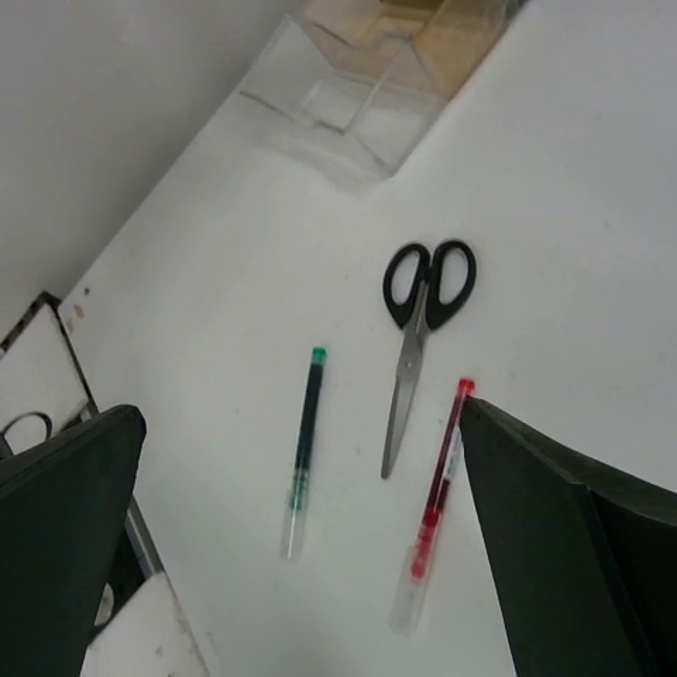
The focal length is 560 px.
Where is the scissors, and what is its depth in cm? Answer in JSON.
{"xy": [422, 313], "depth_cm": 35.7}
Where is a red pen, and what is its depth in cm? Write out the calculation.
Pixel: (412, 584)
Edges: (400, 632), (467, 379)
Size in pixels = sqrt((467 - 400)^2 + (632 - 379)^2) = 262 px
Real size: about 14.1 cm
Depth = focal length * real size / size in pixels = 560 * 14.1 / 262 = 30.1 cm
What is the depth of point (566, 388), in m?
0.292
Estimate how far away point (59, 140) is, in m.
0.588
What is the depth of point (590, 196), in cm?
32.7
